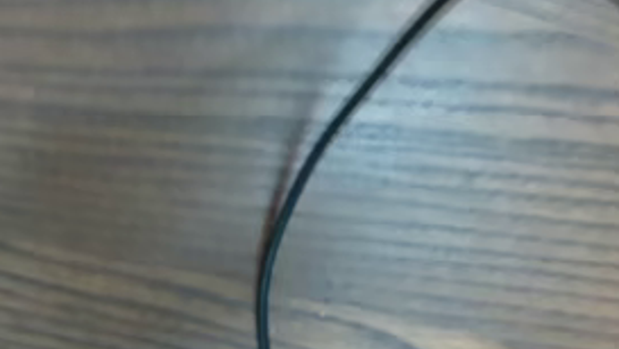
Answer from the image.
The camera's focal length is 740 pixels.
Pixel <155, 3>: less than 100 millimeters from camera? no
What distance separates pixel <461, 71> from the camera? 272 millimeters
Under 600 millimeters from the camera, pixel <216, 21>? yes
Find the depth of pixel <200, 168>. 264 millimeters
